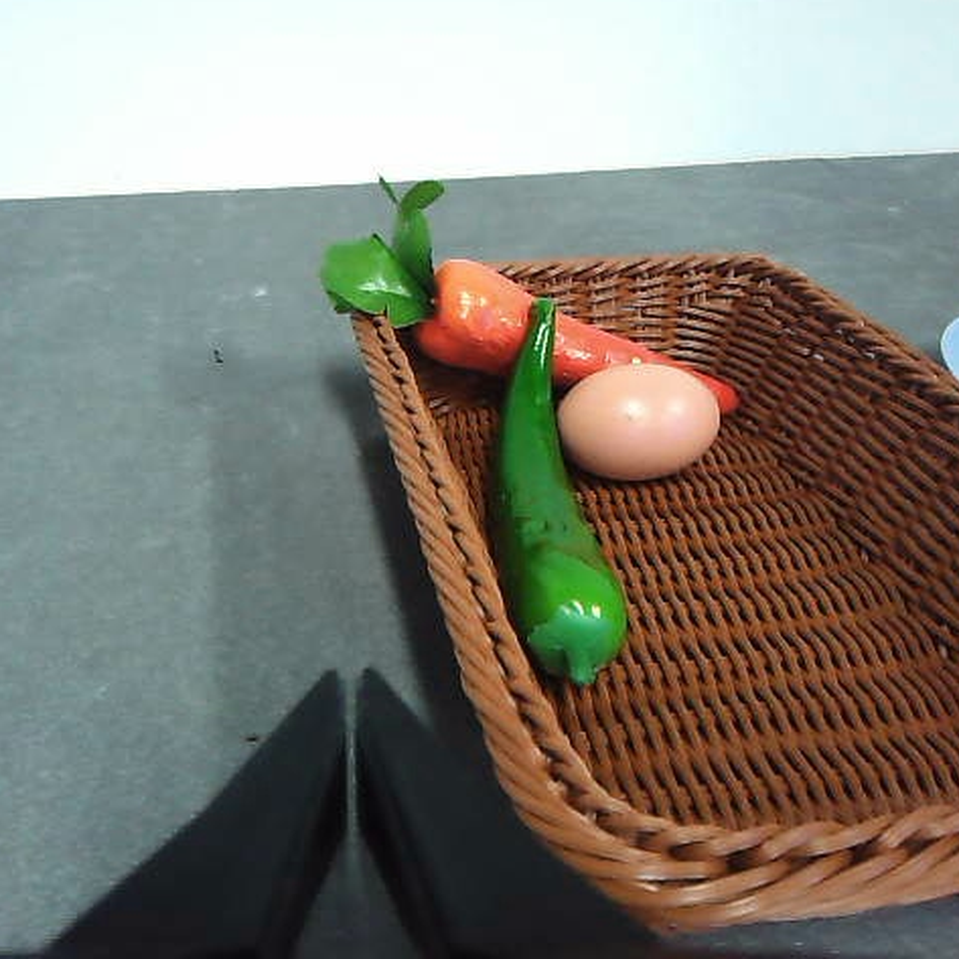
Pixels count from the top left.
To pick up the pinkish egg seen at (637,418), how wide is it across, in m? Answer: Just about 0.059m.
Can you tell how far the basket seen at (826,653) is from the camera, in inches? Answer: Roughly 11.1in.
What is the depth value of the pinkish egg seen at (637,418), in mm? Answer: Around 336mm.
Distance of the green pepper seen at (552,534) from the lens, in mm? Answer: It's 278mm away.
